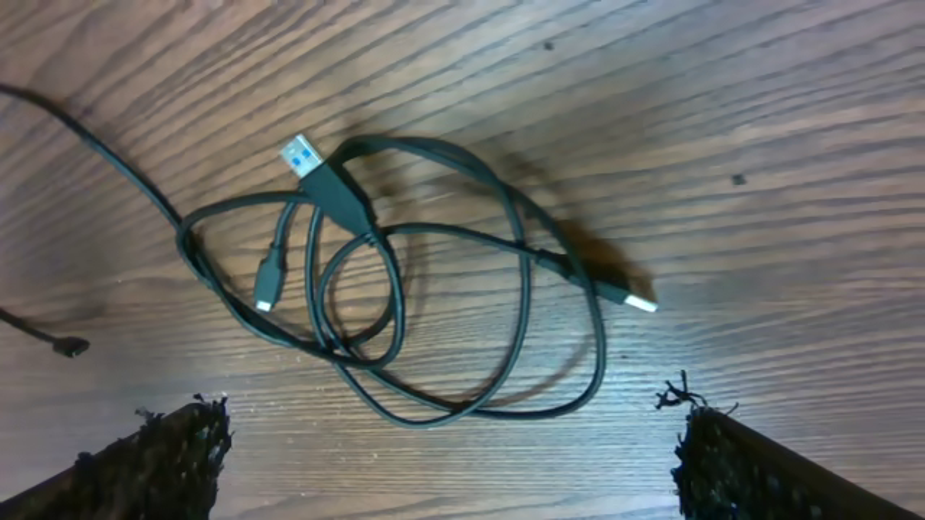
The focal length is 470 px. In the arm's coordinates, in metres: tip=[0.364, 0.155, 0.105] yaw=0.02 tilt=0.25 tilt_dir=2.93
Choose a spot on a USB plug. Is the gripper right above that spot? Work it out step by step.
USB plug: pixel (299, 150)
Going straight down, the gripper lands at: (522, 250)
Gap right in the picture ≈ -0.075 m
Gap up in the picture ≈ 0.043 m
Picture right, in the arm's axes = (cos(yaw), sin(yaw)) = (cos(0.02), sin(0.02)) = (1.000, 0.020)
Picture up, in the arm's axes = (-sin(yaw), cos(yaw)) = (-0.020, 1.000)
Move = gap right * picture right + gap up * picture up = -0.075 * (1.000, 0.020) + 0.043 * (-0.020, 1.000) = (-0.076, 0.041) m
Target = tip + move = (0.364, 0.155) + (-0.076, 0.041) = (0.288, 0.196) m
Length of the move = sqrt((-0.076)^2 + 0.041^2) = 0.086 m
Lined up (within 0.02 m)? 0.086 >= 0.02, so no
